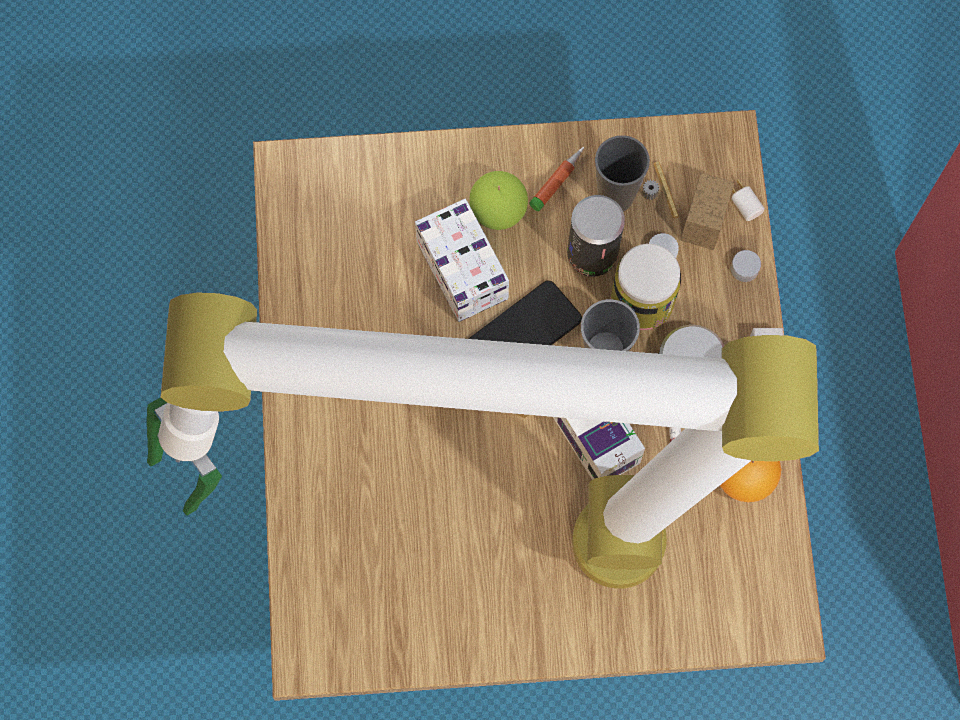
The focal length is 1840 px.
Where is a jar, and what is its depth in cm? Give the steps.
Pixel: (648, 283)
Endpoints: (637, 314), (657, 245)
Span in the image = √((657 − 637)² + (314 − 245)²) = 72 px
Actual span ≈ 8.9 cm
Depth = focal length × actual span / span in the image = 1840 × 8.9 / 72 = 227.4 cm
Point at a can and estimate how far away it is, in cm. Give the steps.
Pixel: (595, 235)
Endpoints: (570, 230), (620, 240)
Span in the image = √((620 − 570)² + (240 − 230)²) = 51 px
Actual span ≈ 6.3 cm
Depth = focal length × actual span / span in the image = 1840 × 6.3 / 51 = 227.3 cm
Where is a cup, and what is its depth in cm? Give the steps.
Pixel: (610, 326)
Endpoints: (581, 322), (639, 327)
Span in the image = √((639 − 581)² + (327 − 322)²) = 58 px
Actual span ≈ 7.2 cm
Depth = focal length × actual span / span in the image = 1840 × 7.2 / 58 = 228.4 cm
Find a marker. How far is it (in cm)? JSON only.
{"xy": [555, 181], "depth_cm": 240.7}
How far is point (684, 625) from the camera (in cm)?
224.4
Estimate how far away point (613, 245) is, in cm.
229.3
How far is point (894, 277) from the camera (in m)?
3.03
